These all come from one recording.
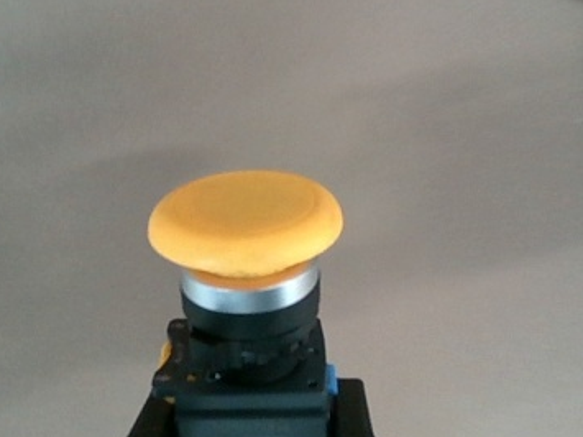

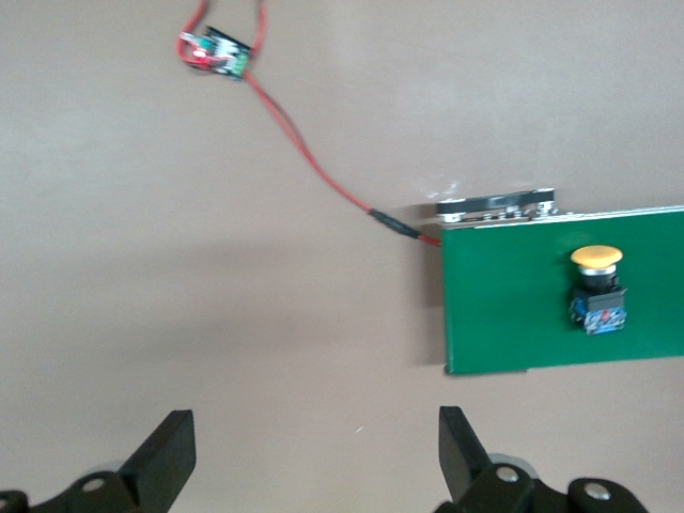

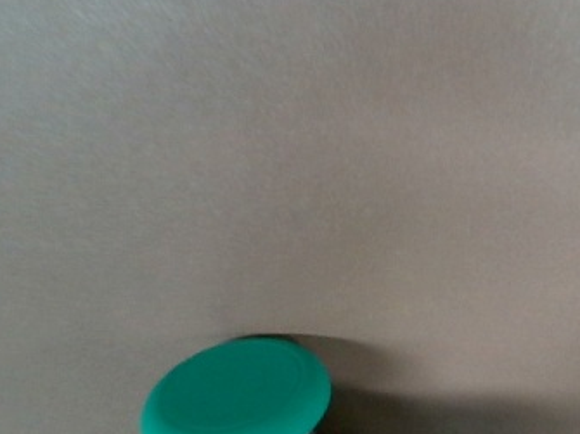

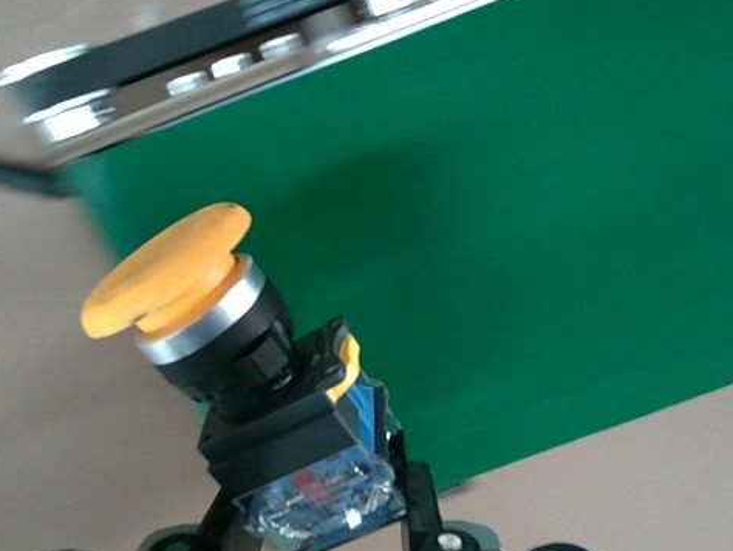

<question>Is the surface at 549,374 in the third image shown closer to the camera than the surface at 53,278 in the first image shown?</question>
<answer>yes</answer>
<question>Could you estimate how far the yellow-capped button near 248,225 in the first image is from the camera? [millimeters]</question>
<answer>122 millimetres</answer>
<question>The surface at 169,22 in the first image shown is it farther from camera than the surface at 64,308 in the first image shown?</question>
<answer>no</answer>
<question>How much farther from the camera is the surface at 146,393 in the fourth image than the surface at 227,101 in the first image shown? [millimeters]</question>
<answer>63 millimetres</answer>
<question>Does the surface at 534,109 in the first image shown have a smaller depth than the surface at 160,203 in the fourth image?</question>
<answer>no</answer>
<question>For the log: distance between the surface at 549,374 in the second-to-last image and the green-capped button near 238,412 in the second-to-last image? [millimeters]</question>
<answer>67 millimetres</answer>
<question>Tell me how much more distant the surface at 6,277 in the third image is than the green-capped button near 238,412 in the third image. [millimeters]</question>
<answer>29 millimetres</answer>
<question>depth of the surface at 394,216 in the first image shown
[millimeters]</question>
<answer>228 millimetres</answer>
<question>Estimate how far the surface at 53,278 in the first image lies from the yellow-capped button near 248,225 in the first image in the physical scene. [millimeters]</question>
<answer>142 millimetres</answer>
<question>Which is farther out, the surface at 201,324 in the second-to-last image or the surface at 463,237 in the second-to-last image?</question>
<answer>the surface at 201,324 in the second-to-last image</answer>
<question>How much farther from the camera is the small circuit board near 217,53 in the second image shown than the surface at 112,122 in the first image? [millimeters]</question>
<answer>196 millimetres</answer>
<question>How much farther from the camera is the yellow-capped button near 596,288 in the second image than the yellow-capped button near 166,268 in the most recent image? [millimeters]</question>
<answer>267 millimetres</answer>
